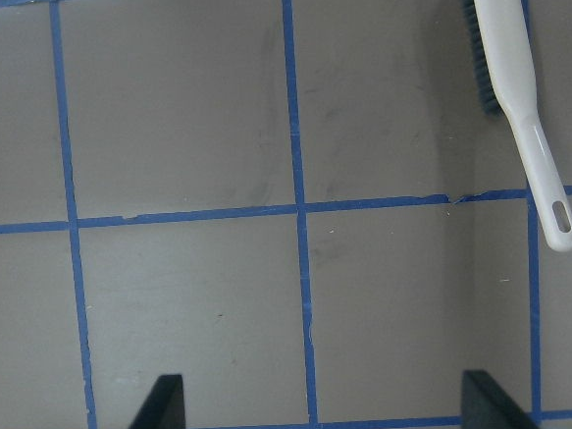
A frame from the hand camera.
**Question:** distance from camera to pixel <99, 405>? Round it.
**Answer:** approximately 51 cm

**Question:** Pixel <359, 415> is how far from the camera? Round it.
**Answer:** approximately 49 cm

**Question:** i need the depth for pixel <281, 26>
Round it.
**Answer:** approximately 47 cm

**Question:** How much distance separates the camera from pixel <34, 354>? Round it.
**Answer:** approximately 51 cm

